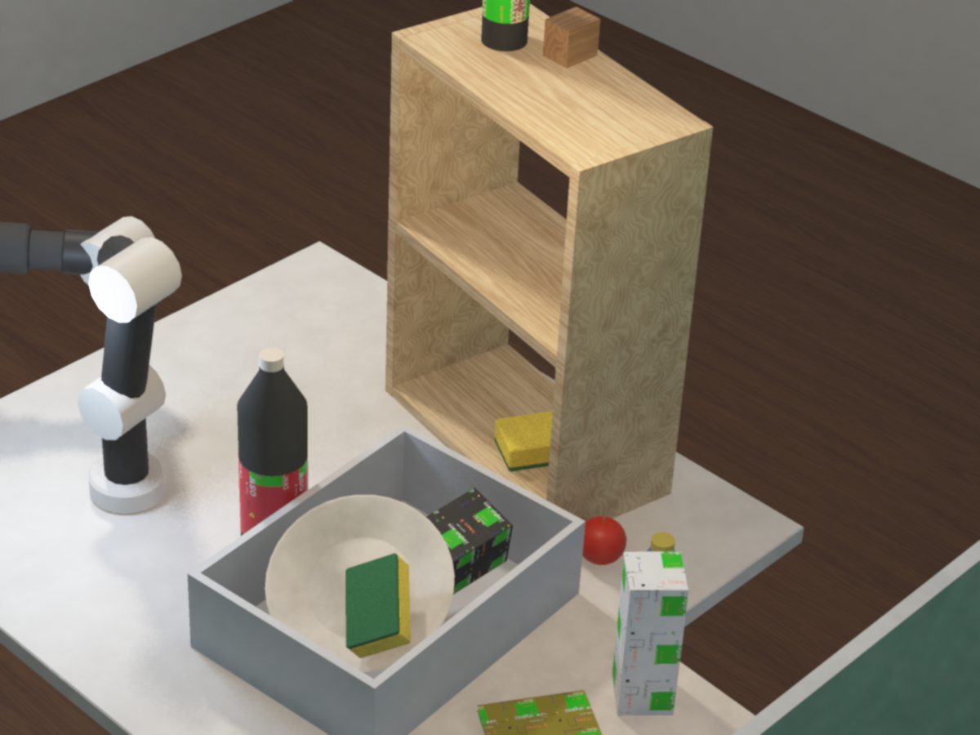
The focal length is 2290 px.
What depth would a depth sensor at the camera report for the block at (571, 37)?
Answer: The scene depth at the block at (571, 37) is 9.4 ft.
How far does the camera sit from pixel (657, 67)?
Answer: The depth of pixel (657, 67) is 18.3 ft.
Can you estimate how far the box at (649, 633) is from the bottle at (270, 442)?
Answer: From the bottle at (270, 442) to the box at (649, 633) it is 1.7 ft.
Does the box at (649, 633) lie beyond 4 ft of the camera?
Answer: yes
